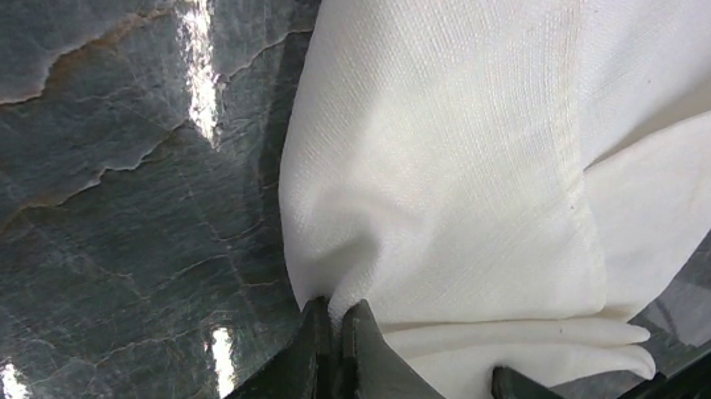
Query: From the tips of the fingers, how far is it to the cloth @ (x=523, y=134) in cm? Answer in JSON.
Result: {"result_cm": 8.0}
